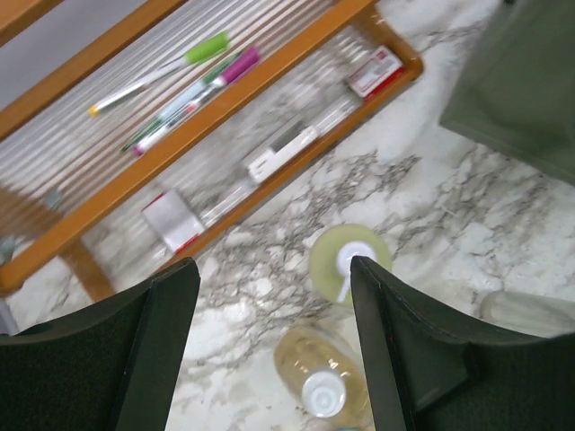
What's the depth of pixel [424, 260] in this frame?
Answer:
About 16.7 inches.
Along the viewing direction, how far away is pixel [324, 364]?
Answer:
About 10.4 inches.
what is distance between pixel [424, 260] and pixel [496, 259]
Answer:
About 3.3 inches.
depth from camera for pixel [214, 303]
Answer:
About 17.2 inches.
